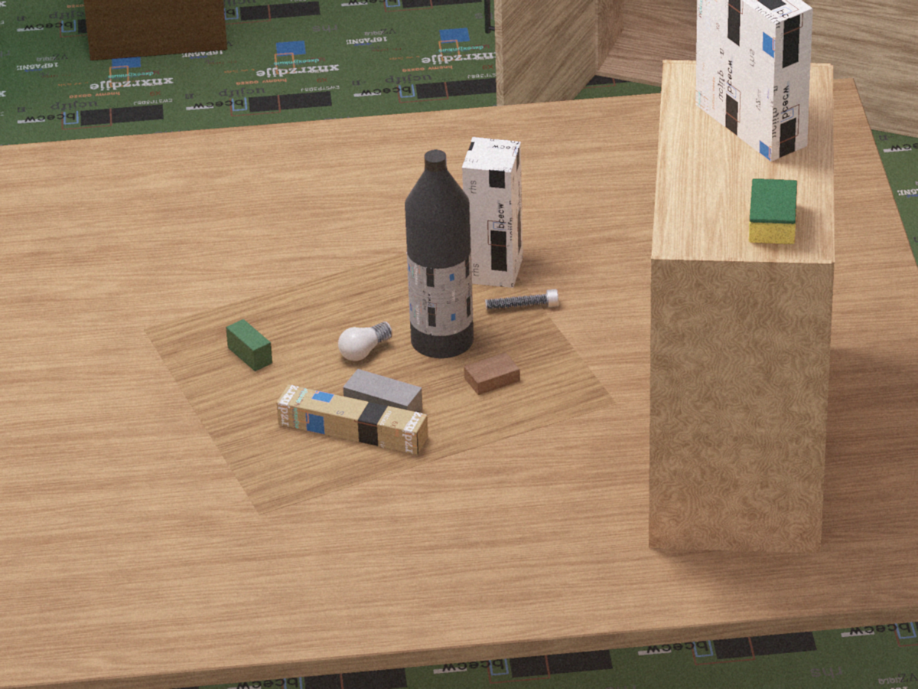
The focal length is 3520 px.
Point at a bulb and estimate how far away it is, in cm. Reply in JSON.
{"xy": [362, 340], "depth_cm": 483.9}
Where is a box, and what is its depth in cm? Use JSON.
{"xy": [353, 419], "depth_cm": 470.7}
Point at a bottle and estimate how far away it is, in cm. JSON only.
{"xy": [439, 262], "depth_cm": 476.2}
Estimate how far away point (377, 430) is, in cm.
470.2
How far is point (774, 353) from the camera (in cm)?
433.3
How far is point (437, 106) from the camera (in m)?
6.580
